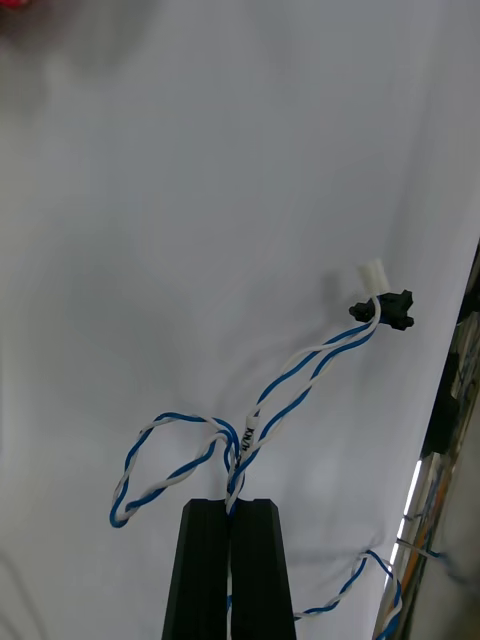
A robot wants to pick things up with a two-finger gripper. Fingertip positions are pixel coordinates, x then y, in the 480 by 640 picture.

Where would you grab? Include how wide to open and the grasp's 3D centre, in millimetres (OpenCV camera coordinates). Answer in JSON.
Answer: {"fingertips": [[321, 270], [424, 327]], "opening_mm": 34, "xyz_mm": [39, -5, 107]}

